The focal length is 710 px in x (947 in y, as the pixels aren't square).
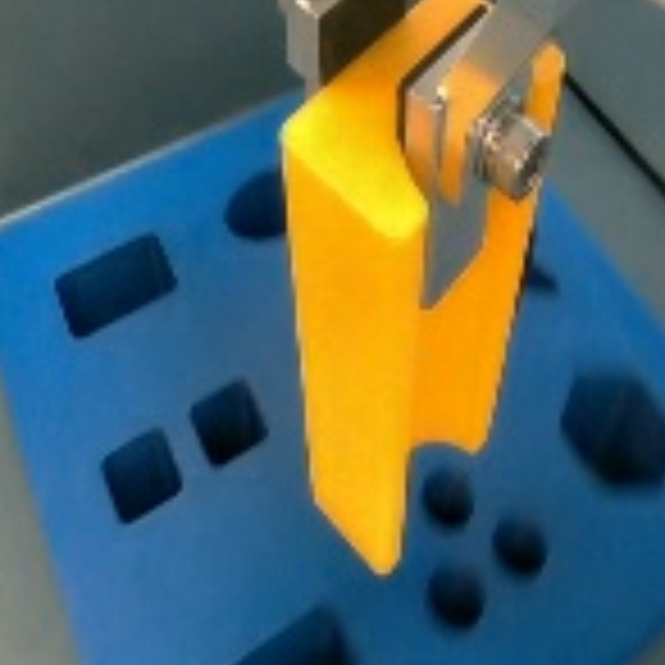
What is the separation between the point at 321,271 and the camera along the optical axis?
135 mm

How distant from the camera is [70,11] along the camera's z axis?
1.141 feet

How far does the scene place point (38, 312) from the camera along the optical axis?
10.86 inches

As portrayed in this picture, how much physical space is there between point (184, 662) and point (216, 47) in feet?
0.86

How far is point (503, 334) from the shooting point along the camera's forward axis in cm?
17.5

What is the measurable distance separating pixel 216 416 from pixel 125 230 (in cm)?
7.6

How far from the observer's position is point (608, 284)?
28.6 cm

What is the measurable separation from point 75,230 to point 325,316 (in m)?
0.19

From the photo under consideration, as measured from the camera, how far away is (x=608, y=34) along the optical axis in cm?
40.2

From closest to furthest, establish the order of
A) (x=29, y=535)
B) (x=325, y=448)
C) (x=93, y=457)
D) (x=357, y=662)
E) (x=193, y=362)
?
(x=325, y=448) < (x=357, y=662) < (x=93, y=457) < (x=193, y=362) < (x=29, y=535)

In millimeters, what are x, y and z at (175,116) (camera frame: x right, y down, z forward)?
(-86, -89, 397)

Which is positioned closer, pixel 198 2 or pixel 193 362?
pixel 193 362

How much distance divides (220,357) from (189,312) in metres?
0.02

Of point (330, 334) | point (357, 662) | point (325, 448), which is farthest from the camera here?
point (357, 662)

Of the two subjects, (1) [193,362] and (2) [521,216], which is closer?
(2) [521,216]

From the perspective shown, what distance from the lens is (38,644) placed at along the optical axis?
265 millimetres

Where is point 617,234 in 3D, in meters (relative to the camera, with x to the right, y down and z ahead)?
(0.150, -0.039, 0.371)

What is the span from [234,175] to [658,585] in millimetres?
206

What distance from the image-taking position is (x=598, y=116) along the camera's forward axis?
417mm

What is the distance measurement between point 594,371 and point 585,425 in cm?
2.5

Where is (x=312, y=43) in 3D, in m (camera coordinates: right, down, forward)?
(-0.003, -0.038, 0.126)

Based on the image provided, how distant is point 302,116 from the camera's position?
12.6cm
